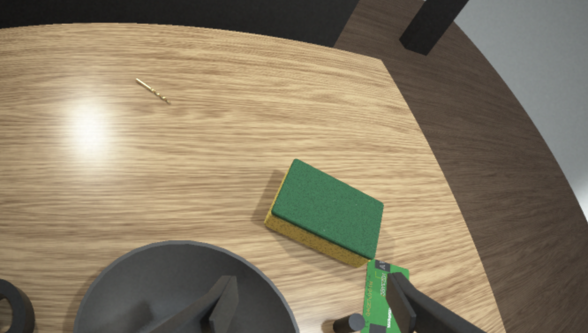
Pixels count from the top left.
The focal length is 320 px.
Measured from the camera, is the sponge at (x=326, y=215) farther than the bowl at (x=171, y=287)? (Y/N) Y.
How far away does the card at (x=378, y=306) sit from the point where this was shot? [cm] 27.8
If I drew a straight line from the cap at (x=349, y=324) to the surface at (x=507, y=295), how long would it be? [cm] 203.5
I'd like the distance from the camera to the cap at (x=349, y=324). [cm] 23.0
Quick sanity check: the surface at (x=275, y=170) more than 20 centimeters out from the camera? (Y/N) Y.
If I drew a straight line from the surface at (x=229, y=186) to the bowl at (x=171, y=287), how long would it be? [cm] 11.5
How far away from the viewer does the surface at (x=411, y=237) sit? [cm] 34.5
